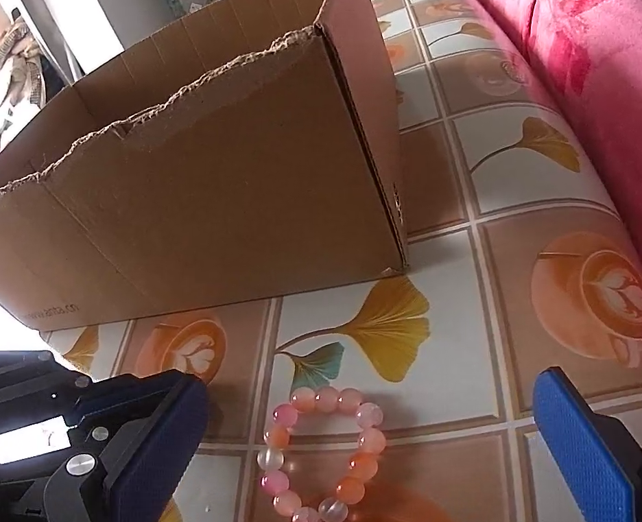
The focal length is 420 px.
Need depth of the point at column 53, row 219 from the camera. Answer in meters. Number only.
0.177
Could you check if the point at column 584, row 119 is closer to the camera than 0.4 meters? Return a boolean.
True
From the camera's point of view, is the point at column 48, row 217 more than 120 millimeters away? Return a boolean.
True
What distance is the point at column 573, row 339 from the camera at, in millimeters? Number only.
135
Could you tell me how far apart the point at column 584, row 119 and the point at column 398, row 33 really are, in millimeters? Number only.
231
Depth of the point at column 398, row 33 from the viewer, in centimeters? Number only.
39.2
